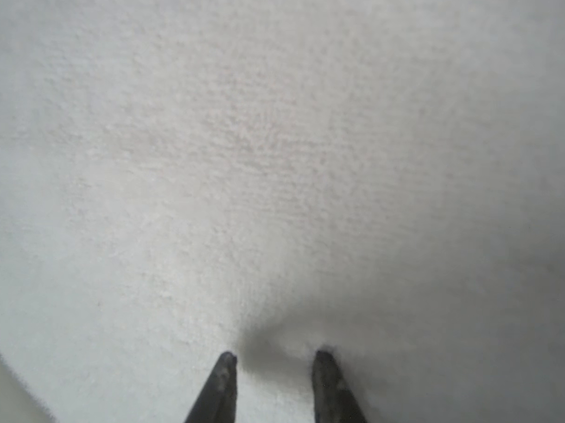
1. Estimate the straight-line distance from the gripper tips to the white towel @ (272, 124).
6.7 cm, roughly.
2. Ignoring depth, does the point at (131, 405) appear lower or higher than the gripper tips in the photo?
In the photo, the point at (131, 405) appears lower than the gripper tips.
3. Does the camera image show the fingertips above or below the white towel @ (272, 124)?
In the camera image, the fingertips are below the white towel @ (272, 124).
